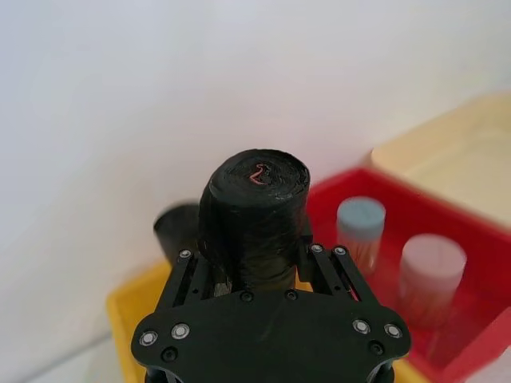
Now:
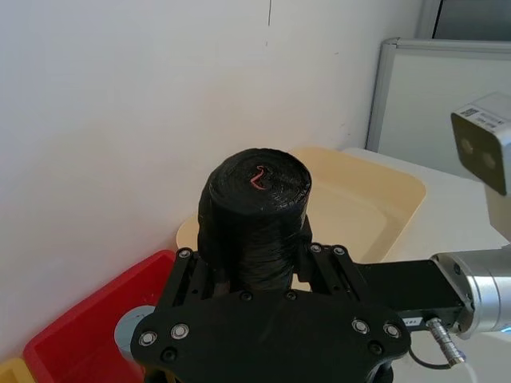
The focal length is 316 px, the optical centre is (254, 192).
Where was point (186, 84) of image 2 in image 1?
out of view
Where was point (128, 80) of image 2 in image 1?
out of view
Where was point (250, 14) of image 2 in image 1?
out of view
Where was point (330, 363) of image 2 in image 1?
on the gripper
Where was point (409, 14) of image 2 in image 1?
out of view
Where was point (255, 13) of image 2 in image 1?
out of view
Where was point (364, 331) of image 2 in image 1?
on the gripper
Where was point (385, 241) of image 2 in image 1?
out of view
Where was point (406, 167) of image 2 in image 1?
out of view
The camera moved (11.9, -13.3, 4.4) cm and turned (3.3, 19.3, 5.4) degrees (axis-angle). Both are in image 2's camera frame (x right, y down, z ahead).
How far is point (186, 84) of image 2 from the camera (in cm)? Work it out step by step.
Match in image 1: out of view, so can't triangulate
Estimated depth ≈ 37.8 cm
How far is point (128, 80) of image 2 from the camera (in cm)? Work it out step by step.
Match in image 1: out of view, so can't triangulate
Estimated depth ≈ 32.1 cm
